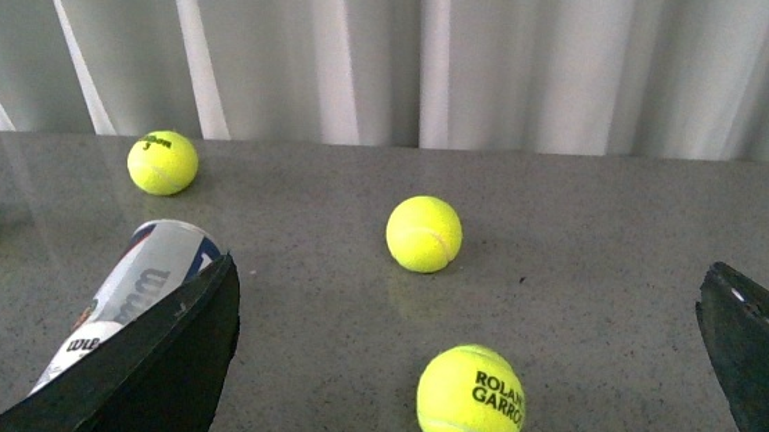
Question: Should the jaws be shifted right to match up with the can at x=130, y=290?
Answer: no

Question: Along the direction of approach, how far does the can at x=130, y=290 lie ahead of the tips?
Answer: 194 millimetres forward.

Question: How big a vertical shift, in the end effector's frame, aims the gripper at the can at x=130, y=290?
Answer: Around 194 millimetres down, I think.

